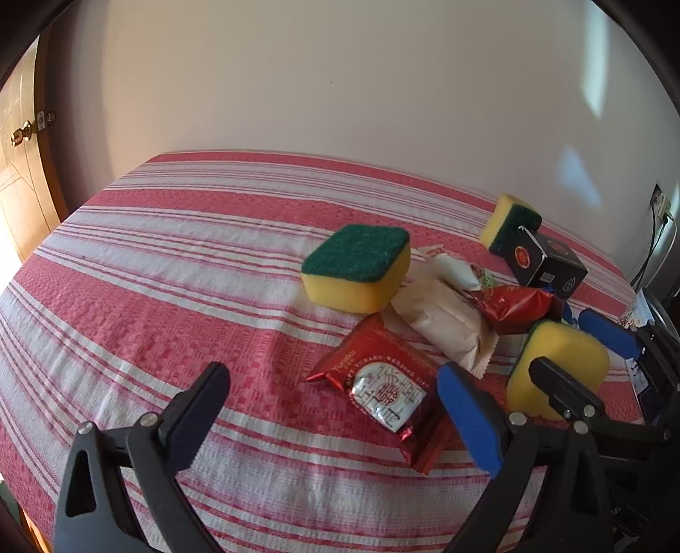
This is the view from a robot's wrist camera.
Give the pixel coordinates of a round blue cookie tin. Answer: There isn't a round blue cookie tin in this view.
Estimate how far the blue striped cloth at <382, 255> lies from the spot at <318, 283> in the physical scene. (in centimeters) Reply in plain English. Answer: There isn't a blue striped cloth in this view.
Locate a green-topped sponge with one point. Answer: <357, 268>
